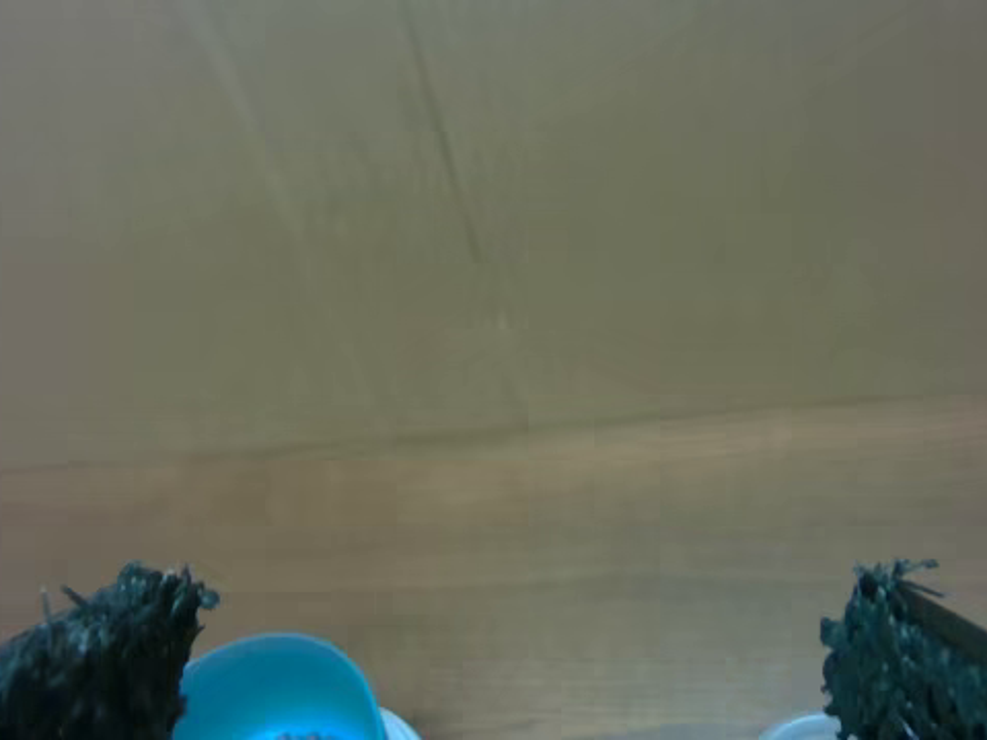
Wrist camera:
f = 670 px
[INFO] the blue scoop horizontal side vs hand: left
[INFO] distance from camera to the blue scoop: 37.2 cm
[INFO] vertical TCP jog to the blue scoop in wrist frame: down: 24.7 cm
